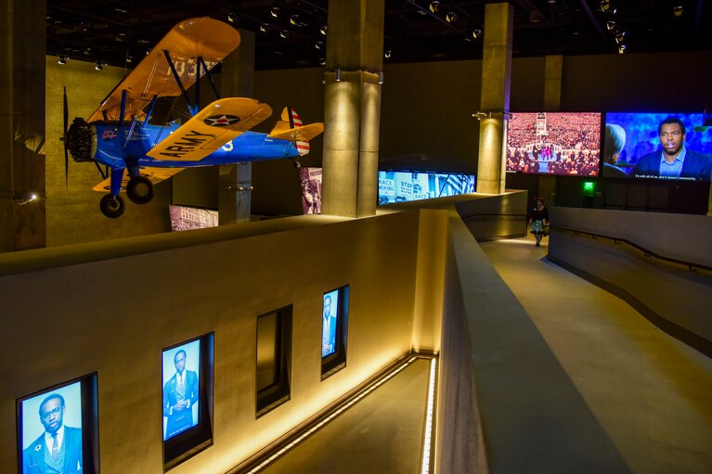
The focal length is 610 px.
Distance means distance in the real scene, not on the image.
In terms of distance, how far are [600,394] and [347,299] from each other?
5.68m

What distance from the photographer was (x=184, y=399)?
7.00 meters

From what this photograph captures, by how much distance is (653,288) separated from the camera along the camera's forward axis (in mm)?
7840

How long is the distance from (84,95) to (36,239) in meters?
13.4

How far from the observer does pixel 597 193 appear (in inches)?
821

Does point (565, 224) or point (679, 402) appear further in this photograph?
point (565, 224)

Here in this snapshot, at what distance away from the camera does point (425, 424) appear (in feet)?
30.7

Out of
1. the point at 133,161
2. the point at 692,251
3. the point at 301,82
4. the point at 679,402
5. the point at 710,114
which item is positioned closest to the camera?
the point at 679,402

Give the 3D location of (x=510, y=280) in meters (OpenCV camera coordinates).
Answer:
(2.49, 0.70, 9.84)

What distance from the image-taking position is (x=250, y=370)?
7.96 m

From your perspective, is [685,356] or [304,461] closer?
[685,356]

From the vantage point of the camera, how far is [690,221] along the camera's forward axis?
749cm

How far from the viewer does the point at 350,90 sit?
10.9m

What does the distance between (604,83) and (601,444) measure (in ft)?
67.9

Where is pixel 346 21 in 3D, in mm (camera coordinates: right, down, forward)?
(-163, -3783, 10711)

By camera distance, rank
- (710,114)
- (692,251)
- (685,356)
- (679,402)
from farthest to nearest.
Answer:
(710,114) → (692,251) → (685,356) → (679,402)

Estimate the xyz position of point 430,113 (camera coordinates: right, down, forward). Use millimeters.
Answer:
(2833, -4711, 23266)

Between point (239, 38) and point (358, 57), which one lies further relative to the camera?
point (358, 57)

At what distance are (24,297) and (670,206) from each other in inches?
764

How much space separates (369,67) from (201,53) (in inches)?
134

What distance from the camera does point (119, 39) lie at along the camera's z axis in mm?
21391

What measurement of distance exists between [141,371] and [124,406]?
0.38 m

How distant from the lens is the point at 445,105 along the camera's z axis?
75.2 ft
